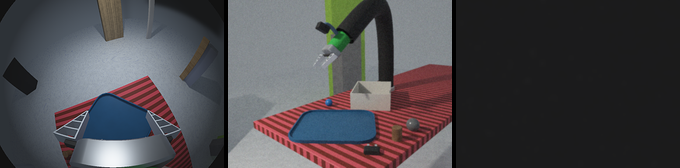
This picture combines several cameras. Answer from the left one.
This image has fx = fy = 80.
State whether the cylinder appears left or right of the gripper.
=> Left.
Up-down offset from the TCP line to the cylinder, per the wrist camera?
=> 248 millimeters down.
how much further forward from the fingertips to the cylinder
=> 17 millimeters.
